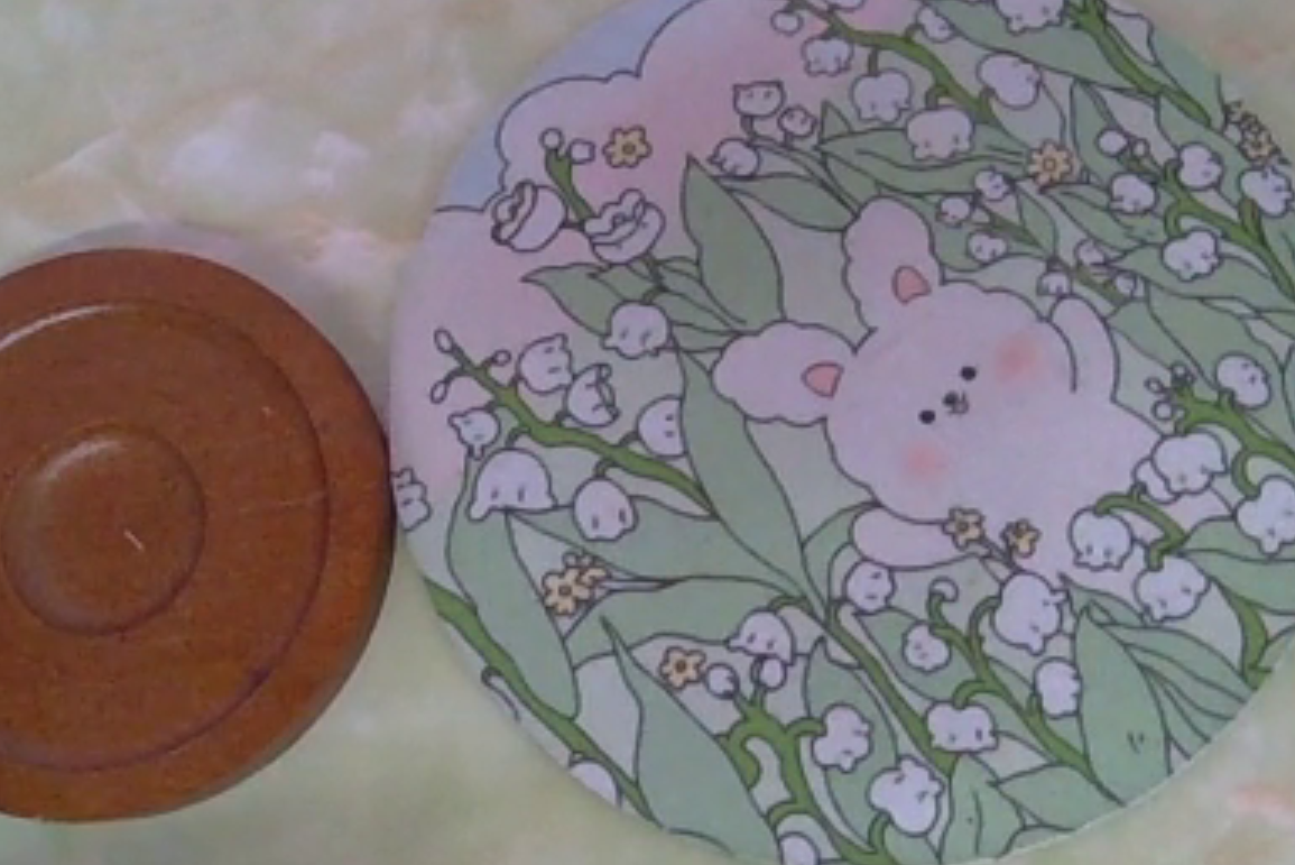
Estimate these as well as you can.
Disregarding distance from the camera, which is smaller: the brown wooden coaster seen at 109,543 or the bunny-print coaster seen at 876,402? brown wooden coaster
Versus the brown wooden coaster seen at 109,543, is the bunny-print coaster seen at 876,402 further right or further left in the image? right
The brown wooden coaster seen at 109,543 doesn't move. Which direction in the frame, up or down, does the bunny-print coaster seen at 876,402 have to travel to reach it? down
